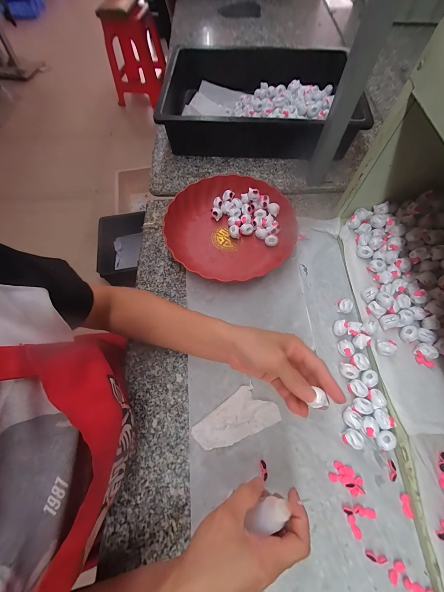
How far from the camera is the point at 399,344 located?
0.36 meters

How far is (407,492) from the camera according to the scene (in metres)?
0.29

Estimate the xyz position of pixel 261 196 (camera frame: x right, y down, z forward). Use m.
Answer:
(0.081, -0.201, 0.466)

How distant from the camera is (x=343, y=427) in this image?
32.8cm

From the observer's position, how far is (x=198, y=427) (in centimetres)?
32.9

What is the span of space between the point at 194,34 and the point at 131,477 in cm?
134.3

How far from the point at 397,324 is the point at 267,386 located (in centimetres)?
22.6

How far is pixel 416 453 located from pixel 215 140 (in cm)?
66.6

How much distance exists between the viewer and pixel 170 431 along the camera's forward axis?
13.18 inches

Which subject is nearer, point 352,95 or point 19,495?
point 19,495

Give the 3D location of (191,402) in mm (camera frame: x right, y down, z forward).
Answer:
(-46, 162, 349)

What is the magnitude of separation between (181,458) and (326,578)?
21.3cm

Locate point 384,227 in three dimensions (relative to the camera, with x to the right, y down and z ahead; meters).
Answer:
(0.297, -0.124, 0.419)

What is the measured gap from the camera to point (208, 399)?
349 mm

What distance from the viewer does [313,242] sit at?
18.02 inches

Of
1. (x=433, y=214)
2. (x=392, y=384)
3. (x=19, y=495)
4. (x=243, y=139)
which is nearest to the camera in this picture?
(x=19, y=495)

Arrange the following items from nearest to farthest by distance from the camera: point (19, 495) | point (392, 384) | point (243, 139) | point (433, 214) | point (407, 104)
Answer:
point (19, 495), point (407, 104), point (392, 384), point (433, 214), point (243, 139)

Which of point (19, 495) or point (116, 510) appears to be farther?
point (116, 510)

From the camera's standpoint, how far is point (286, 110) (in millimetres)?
535

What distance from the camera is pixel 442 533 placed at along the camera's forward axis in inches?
10.46

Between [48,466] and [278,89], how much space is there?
2.639 feet

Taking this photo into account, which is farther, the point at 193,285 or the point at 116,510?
the point at 193,285

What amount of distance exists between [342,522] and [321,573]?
2.24 inches
